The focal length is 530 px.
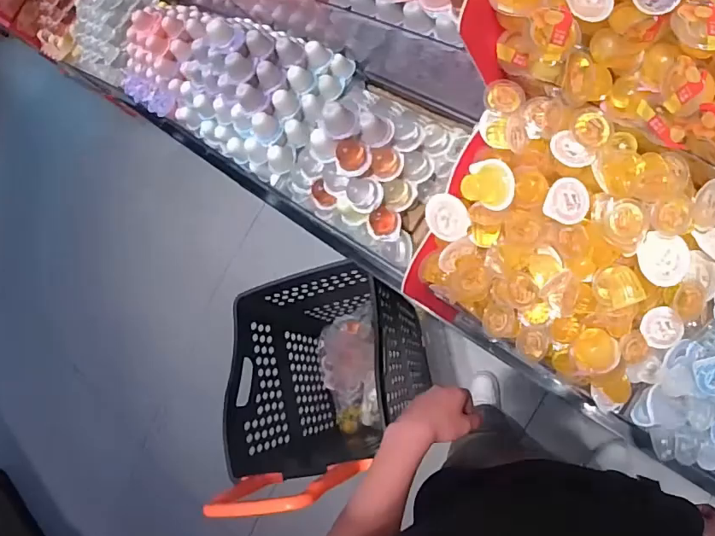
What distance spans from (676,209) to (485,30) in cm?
26.2

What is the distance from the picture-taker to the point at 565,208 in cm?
50.0

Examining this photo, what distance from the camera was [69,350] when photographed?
1.886 metres

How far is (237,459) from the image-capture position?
107.8 cm

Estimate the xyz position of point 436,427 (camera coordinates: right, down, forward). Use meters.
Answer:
(0.086, 0.181, 0.571)

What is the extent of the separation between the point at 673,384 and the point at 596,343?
10.1 cm

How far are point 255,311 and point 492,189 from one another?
893 mm

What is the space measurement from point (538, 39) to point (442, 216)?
0.786 ft

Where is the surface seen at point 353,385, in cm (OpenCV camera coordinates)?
(-1.5, 33.8, 149.7)

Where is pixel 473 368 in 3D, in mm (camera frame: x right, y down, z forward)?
(360, 314, 1588)

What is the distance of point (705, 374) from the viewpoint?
1.465 ft

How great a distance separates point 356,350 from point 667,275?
1.058 meters

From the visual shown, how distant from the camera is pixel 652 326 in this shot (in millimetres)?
499

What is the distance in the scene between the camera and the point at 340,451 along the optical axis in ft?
4.911

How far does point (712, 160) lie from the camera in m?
0.409

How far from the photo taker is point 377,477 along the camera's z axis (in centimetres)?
52.2

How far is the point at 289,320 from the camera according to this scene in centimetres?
147.5
